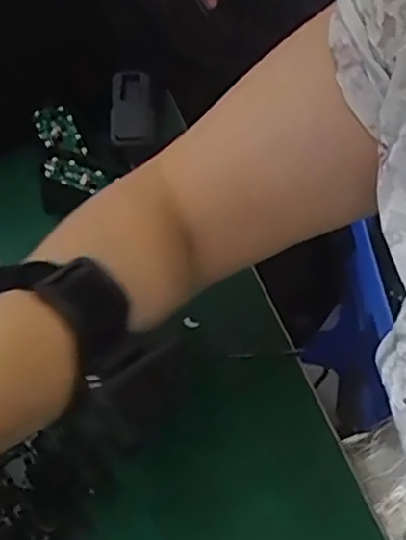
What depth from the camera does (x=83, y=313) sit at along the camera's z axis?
287mm

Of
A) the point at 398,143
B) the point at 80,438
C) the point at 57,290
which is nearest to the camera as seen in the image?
the point at 398,143

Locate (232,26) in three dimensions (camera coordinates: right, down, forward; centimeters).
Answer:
(3.1, -26.6, 73.6)

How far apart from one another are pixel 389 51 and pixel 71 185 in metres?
0.284

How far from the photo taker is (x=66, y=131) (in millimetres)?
549

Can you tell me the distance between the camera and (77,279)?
0.288 meters

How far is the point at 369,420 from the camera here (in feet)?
2.478

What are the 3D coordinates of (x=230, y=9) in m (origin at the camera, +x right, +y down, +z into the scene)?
(0.029, -0.282, 0.732)

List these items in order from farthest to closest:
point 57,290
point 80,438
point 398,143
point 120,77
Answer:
1. point 120,77
2. point 80,438
3. point 57,290
4. point 398,143

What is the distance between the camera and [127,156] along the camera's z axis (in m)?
0.521

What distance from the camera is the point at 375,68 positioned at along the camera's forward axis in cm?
26.5

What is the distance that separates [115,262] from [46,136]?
0.819 feet

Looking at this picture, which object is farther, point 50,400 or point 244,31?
point 244,31

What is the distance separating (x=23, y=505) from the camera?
0.312 metres

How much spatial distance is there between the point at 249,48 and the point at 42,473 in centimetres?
56.7

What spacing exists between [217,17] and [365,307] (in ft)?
1.147

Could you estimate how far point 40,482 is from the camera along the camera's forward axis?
0.321 meters

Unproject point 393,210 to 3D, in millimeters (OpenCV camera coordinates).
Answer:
(74, -23, 262)

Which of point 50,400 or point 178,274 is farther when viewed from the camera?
point 178,274

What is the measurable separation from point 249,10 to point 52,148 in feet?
1.082

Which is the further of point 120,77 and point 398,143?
point 120,77

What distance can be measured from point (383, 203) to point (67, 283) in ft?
0.444

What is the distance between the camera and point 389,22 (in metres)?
0.256
